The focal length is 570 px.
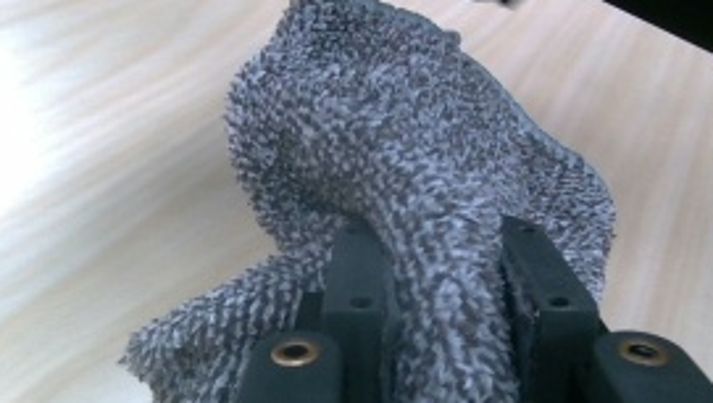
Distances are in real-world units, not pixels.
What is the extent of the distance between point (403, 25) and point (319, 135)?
4.3 centimetres

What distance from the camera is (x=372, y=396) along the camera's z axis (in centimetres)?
7.3

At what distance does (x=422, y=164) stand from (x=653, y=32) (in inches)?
13.85

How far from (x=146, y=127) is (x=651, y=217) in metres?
0.206

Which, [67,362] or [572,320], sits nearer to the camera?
[572,320]

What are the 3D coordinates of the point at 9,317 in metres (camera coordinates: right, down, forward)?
(-0.091, 0.031, 0.153)

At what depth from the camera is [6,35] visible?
0.231m

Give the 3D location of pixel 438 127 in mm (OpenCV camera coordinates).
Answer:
(15, -13, 104)

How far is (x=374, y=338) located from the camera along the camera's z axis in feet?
0.239

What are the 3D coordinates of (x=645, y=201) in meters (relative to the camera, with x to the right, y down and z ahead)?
(0.127, 0.000, 0.245)

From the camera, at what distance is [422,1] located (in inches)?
12.92

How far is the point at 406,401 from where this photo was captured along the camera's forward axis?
74mm

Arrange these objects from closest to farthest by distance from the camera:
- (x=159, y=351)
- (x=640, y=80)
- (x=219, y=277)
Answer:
1. (x=159, y=351)
2. (x=219, y=277)
3. (x=640, y=80)

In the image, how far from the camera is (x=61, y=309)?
15.7 cm

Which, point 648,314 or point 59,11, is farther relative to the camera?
point 59,11

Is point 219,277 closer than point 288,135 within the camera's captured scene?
No

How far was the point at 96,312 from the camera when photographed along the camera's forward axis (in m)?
0.158

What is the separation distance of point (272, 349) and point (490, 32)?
0.946 feet

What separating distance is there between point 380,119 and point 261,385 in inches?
2.09

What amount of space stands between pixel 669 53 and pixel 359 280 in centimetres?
35.5

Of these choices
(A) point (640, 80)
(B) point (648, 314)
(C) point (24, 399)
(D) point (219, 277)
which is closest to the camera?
(C) point (24, 399)

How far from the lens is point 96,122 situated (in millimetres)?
208

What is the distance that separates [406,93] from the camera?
110 millimetres
